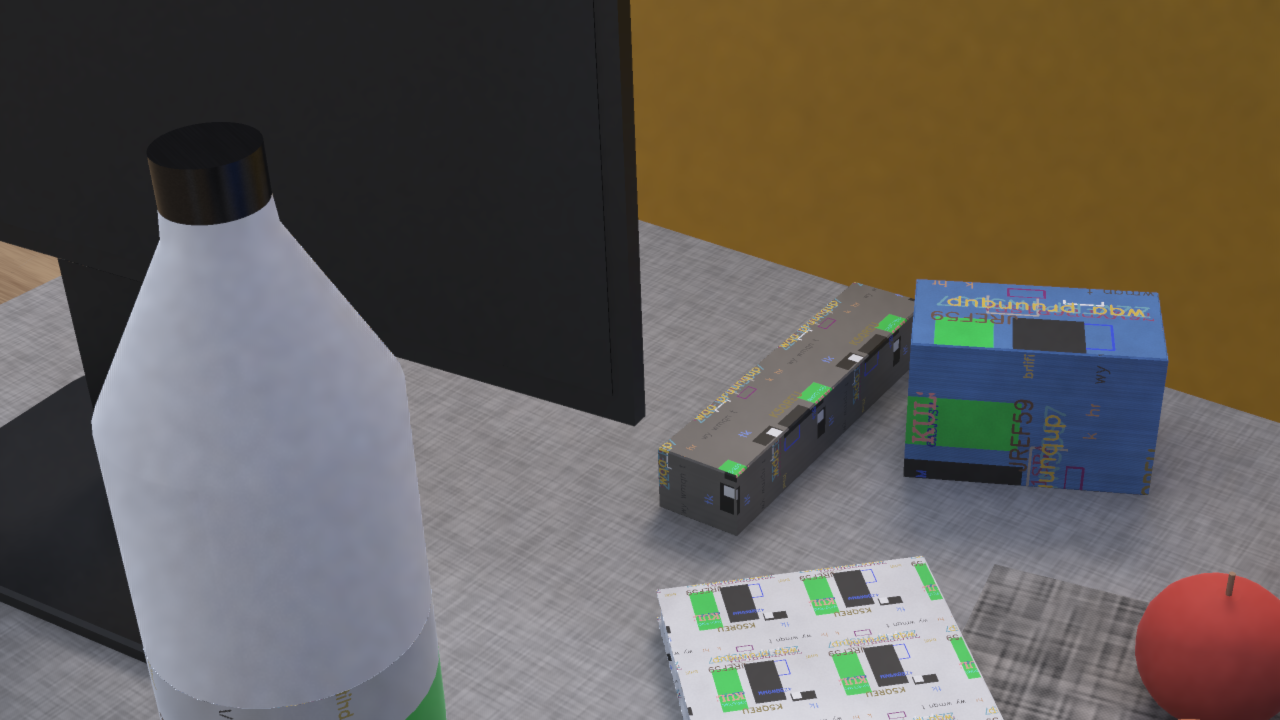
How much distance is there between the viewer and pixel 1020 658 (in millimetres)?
730

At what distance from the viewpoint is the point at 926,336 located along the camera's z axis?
81.0cm

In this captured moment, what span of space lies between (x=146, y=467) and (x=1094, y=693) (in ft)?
1.380

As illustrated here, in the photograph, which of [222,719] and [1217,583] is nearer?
[222,719]

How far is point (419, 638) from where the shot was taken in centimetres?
52.0

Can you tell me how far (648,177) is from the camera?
143.3 centimetres

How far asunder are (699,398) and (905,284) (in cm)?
44.5

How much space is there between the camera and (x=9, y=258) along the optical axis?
2385 millimetres

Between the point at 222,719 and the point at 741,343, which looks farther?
the point at 741,343

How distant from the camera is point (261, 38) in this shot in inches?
25.38

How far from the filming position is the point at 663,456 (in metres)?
0.813

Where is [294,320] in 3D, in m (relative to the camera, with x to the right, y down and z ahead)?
(-0.092, -0.011, 0.459)

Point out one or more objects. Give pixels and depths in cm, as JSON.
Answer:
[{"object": "bottle", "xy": [262, 466], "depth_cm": 45.5}]

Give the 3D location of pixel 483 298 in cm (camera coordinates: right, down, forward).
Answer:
(-5.9, -2.3, 65.0)

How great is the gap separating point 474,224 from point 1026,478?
335mm

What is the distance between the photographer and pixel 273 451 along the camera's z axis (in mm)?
455

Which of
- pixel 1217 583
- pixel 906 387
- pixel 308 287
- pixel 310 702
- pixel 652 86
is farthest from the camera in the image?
pixel 652 86

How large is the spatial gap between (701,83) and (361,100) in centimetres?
74.5
